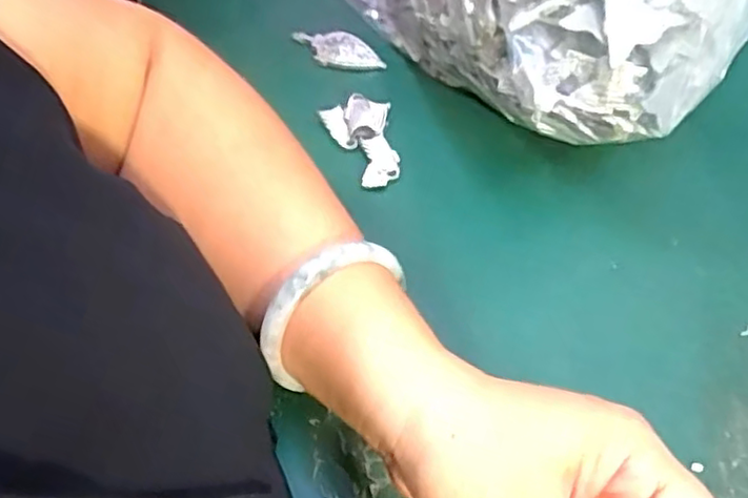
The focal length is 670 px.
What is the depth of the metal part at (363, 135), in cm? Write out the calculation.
Edges: (348, 97), (399, 178)
Actual size ≈ 5.6 cm
Size in the image = sqrt((399 - 348)^2 + (178 - 97)^2) = 96 px
Depth = focal length * actual size / size in the image = 670 * 5.6 / 96 = 39.1 cm
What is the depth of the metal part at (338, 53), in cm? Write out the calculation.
Edges: (292, 33), (386, 68)
Actual size ≈ 6.3 cm
Size in the image = sqrt((386 - 292)^2 + (68 - 33)^2) = 100 px
Depth = focal length * actual size / size in the image = 670 * 6.3 / 100 = 42.2 cm
